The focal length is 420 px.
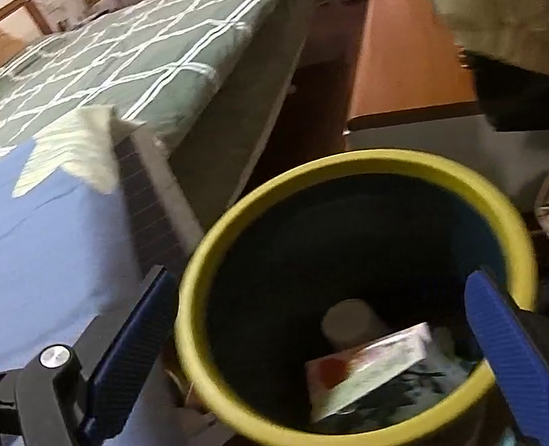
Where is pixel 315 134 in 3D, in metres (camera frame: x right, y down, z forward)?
(0.166, -0.363, 1.688)

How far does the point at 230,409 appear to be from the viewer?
0.22 meters

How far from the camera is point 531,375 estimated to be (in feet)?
0.22

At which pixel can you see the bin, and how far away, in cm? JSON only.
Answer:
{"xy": [359, 309], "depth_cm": 40.7}

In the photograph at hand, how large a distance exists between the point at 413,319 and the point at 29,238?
1.262 ft

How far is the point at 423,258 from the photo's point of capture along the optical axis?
35.1cm

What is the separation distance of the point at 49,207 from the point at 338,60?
198.6cm

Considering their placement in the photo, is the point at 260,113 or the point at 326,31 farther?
the point at 326,31

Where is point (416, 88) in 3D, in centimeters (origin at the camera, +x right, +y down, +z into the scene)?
(21.4, -20.2, 58.4)

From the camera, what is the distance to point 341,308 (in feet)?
1.36

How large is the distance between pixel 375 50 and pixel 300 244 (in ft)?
1.70

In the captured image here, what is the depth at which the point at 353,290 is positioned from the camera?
1.337ft

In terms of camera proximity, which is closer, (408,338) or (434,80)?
(408,338)

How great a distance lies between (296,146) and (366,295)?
1.31 metres

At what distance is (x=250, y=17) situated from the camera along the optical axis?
1206 millimetres

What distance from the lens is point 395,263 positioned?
14.68 inches

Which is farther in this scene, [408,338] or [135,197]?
[135,197]

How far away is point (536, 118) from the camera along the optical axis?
324mm
